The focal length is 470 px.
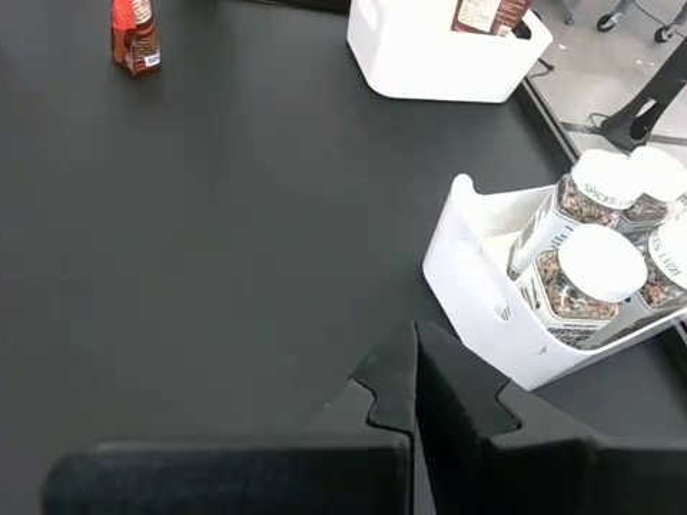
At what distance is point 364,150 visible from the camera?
0.426 meters

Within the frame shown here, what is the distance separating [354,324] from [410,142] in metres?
0.216

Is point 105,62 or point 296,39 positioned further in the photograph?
point 296,39

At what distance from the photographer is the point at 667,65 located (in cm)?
193.2

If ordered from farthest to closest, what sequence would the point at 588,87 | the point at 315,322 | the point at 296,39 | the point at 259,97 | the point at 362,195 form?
the point at 588,87, the point at 296,39, the point at 259,97, the point at 362,195, the point at 315,322

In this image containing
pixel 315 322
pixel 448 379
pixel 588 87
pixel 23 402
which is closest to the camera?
pixel 448 379

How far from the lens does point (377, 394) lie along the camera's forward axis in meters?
0.069

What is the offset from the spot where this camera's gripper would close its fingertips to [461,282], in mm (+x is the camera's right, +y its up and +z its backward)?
(62, 2, -198)

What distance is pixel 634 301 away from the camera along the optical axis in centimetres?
27.9

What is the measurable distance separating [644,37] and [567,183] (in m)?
3.679

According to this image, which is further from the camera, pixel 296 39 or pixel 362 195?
pixel 296 39

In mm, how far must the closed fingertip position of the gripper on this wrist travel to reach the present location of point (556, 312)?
176

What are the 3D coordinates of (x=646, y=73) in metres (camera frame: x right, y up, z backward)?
(1.844, 1.121, -2.712)

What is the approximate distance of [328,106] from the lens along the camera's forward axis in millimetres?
453

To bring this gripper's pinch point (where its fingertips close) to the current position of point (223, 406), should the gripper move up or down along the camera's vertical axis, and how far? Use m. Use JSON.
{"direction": "down", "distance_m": 0.064}

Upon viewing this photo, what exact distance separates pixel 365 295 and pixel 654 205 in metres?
0.209

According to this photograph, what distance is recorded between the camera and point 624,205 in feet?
0.940

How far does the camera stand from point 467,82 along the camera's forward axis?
1.626 feet

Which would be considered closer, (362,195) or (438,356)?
(438,356)

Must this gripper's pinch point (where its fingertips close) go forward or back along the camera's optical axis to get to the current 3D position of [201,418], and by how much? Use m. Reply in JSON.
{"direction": "forward", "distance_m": 0.147}

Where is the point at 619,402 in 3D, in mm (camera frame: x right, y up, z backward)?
(199, -105, -323)

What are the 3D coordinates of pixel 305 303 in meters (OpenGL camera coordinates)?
(-0.025, -0.031, -0.314)

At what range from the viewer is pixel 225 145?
38.7 centimetres

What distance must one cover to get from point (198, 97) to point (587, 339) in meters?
0.363

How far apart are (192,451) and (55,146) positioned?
379 mm

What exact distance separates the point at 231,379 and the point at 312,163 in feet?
0.659

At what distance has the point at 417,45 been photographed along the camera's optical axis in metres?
0.440
